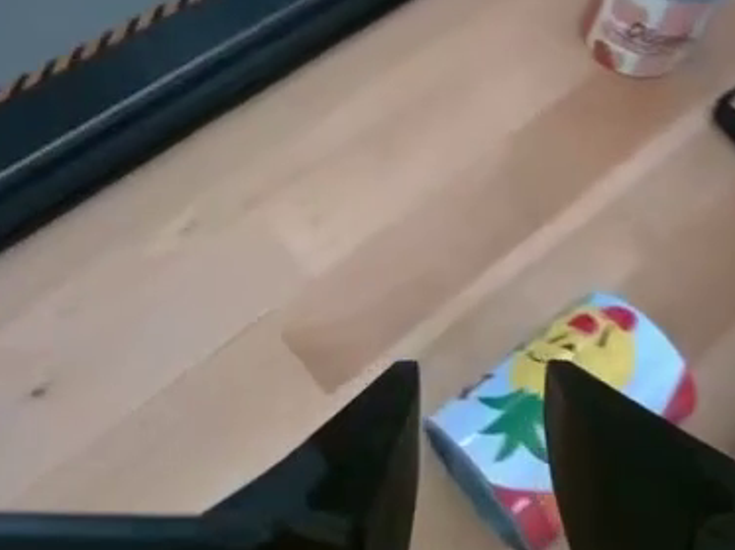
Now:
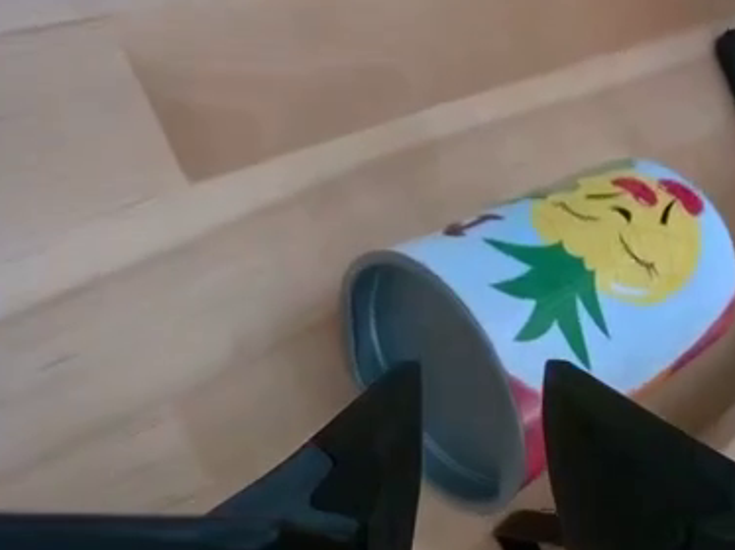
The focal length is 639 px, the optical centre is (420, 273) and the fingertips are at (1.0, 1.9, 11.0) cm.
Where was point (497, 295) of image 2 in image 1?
[480, 437]
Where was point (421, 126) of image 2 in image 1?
[465, 301]
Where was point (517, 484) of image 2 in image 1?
[533, 549]
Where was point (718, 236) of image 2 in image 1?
[651, 338]
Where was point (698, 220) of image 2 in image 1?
[631, 334]
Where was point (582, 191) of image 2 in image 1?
[548, 336]
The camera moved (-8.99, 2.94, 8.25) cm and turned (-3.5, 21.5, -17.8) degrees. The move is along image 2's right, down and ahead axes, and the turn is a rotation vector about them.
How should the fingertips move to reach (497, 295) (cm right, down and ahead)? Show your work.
In image 1: (480, 437)
Lens distortion: small
Corrected for the turn = (480, 437) rotated by (3.5, -21.5, 17.8) degrees = (190, 376)
Disparity in x = 190 - 497 = -307 px
Pixels from centre = 190 - 420 = -230 px
Depth = (focal length * move right - pixels from centre * move ahead) / disparity = (639 * (-8.99) - (-230) * 8.25) / (-307) = (-5744.61 - (-1897.5)) / (-307) = -3847.11 / (-307) = 12.5 cm
Right of the camera = (x - centre x) * depth / focal length = (497 - 420) * 12.5 / 639 = 1.5 cm
Down from the camera = (y - centre y) * depth / focal length = (295 - 273) * 12.5 / 639 = 0.4 cm
Offset = (right, down, depth) - fingertips = (1.5, 0.4, 12.5) - (1.0, 1.9, 11.0) = (0.5, -1.5, 1.5) cm
Would closing now pinch that exact spot? no
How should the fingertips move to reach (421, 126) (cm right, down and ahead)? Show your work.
In image 1: (465, 301)
Lens distortion: small
Corrected for the turn = (465, 301) rotated by (3.5, -21.5, 17.8) degrees = (218, 237)
Disparity in x = 218 - 421 = -203 px
Pixels from centre = 218 - 420 = -202 px
Depth = (focal length * move right - pixels from centre * move ahead) / disparity = (639 * (-8.99) - (-202) * 8.25) / (-203) = (-5744.61 - (-1666.5)) / (-203) = -4078.11 / (-203) = 20.1 cm
Right of the camera = (x - centre x) * depth / focal length = (421 - 420) * 20.1 / 639 = 0.0 cm
Down from the camera = (y - centre y) * depth / focal length = (126 - 273) * 20.1 / 639 = -4.6 cm
Offset = (right, down, depth) - fingertips = (0.0, -4.6, 20.1) - (1.0, 1.9, 11.0) = (-1.0, -6.5, 9.1) cm
Would closing now pinch that exact spot? no
